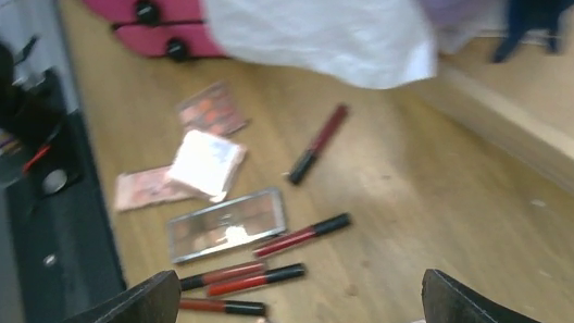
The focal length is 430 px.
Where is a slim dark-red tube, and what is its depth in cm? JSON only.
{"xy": [277, 244], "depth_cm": 42.3}
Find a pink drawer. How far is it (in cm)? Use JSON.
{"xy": [157, 1], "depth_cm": 44.8}
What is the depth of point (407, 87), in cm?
45.1
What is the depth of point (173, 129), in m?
0.52
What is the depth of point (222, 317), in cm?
42.4
